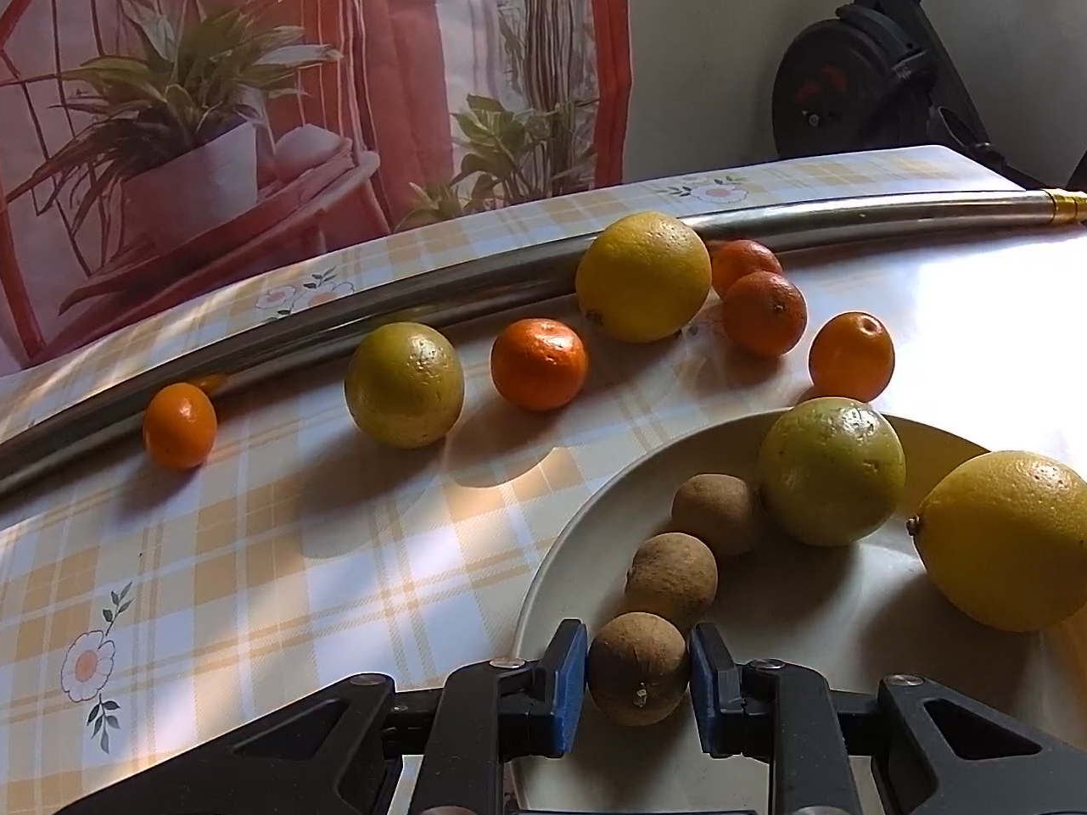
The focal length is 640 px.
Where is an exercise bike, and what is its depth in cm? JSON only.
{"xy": [869, 78], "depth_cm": 97.3}
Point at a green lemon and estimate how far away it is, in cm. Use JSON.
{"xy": [832, 460], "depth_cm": 17.9}
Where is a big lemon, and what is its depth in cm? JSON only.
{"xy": [643, 277], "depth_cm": 25.1}
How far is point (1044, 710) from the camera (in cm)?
15.9
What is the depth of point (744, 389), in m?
0.264
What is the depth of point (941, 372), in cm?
27.5
